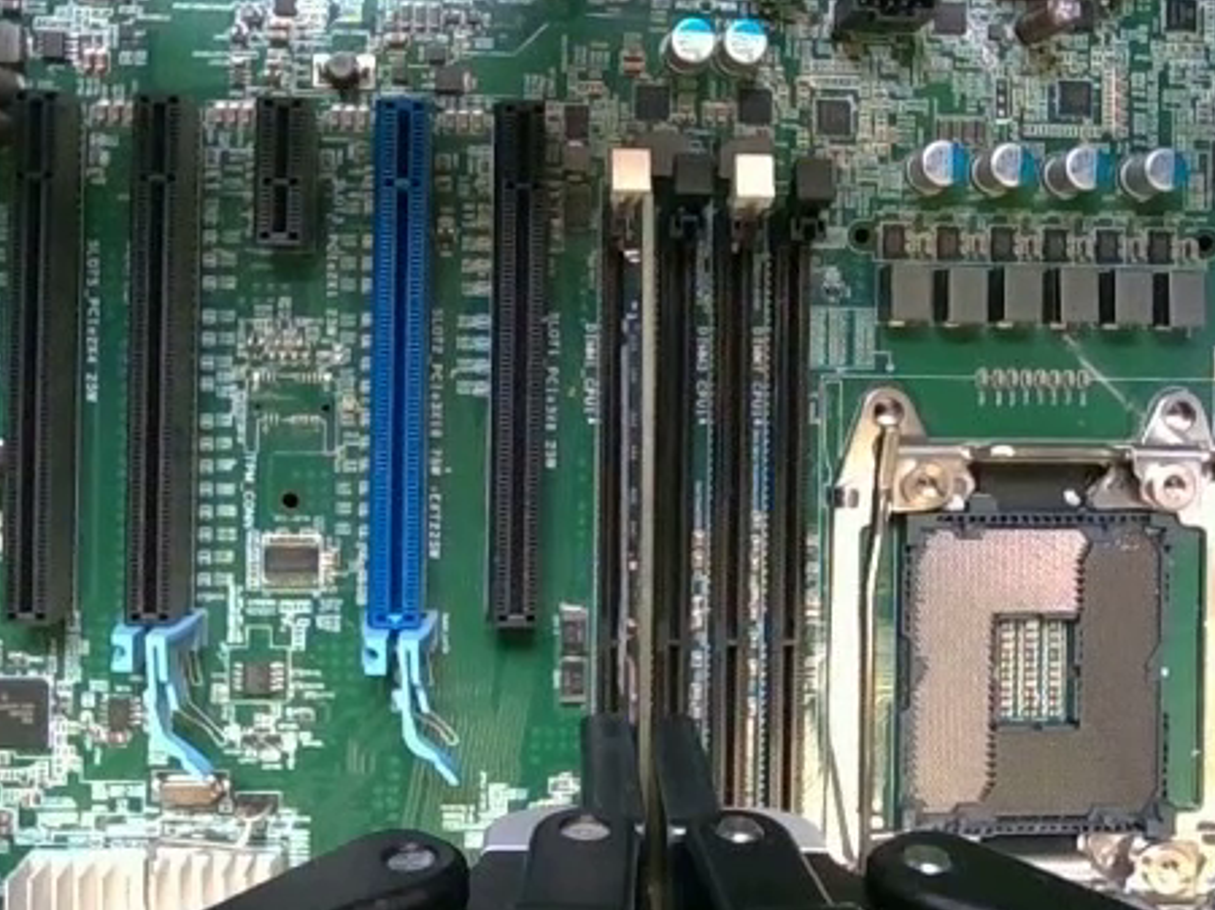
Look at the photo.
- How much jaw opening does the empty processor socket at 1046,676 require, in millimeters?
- 48 millimeters.
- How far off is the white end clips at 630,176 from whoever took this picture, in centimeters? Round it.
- 17 centimeters.
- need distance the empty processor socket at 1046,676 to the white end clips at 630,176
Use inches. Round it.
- 5 inches.
